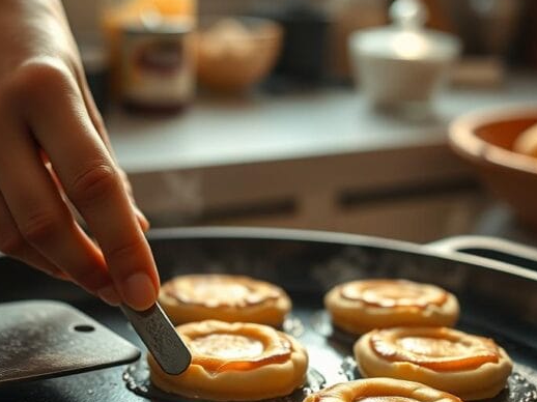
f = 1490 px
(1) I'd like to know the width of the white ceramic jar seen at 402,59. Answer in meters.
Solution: 0.102 m
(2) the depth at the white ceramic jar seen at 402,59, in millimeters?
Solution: 1309 mm
